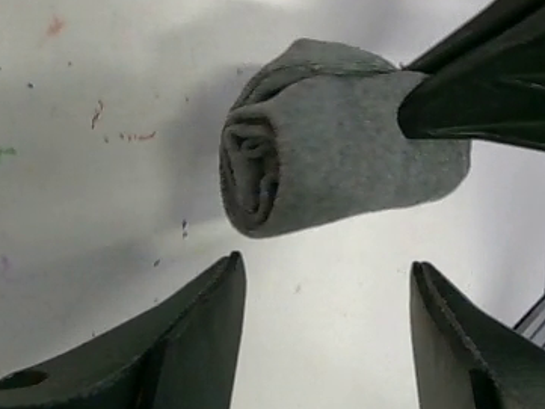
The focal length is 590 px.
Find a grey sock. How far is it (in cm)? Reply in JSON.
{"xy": [316, 153], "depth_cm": 15.9}
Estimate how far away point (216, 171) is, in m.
0.222
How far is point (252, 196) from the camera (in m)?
0.164
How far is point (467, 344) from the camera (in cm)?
9.1
